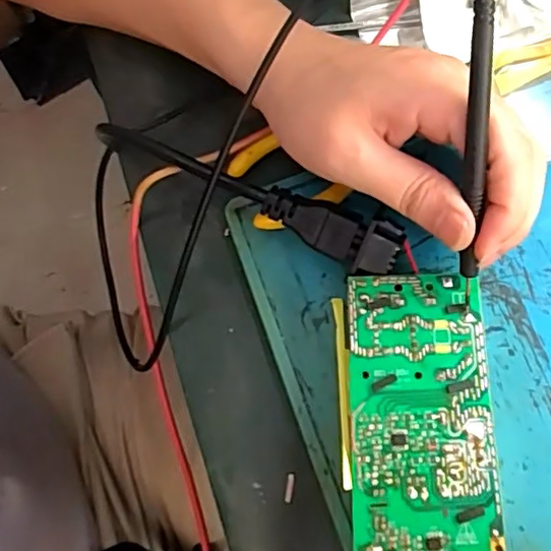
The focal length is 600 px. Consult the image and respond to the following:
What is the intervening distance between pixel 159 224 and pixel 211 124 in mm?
58

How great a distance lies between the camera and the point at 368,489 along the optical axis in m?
0.240

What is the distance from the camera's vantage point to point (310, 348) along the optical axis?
0.279 m

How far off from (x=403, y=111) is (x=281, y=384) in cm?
13.2

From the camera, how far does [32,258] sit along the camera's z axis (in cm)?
115.7

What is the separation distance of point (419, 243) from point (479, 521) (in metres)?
0.118

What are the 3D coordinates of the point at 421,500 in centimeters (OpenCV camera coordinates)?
(5.7, 8.4, 23.7)

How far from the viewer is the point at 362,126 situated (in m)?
0.223

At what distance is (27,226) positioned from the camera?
1173mm

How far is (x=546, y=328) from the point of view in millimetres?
266

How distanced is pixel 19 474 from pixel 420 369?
0.251 metres

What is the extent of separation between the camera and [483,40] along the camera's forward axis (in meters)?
0.188

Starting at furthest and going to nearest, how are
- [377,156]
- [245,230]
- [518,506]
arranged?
[245,230]
[518,506]
[377,156]

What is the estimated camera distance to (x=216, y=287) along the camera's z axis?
0.294 metres

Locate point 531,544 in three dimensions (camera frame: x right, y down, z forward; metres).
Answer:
(0.105, 0.108, 0.249)

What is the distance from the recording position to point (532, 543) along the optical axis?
24.9cm

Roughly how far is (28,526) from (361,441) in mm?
234

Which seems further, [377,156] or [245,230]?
[245,230]

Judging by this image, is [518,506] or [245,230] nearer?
[518,506]

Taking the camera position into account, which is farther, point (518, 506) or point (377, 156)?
point (518, 506)

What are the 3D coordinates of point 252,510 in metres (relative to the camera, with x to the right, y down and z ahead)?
(-0.006, 0.094, 0.268)

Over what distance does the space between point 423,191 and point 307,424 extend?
114 millimetres

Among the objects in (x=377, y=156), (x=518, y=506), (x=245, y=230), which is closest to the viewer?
(x=377, y=156)
